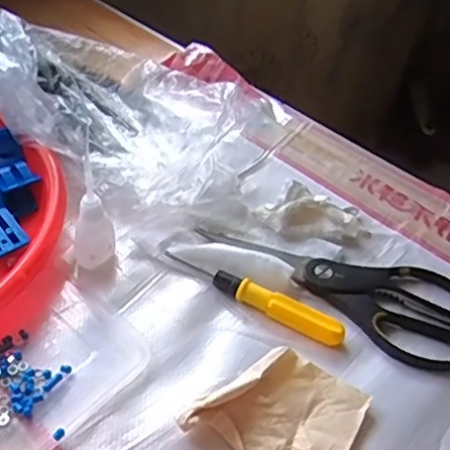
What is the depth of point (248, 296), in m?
0.449
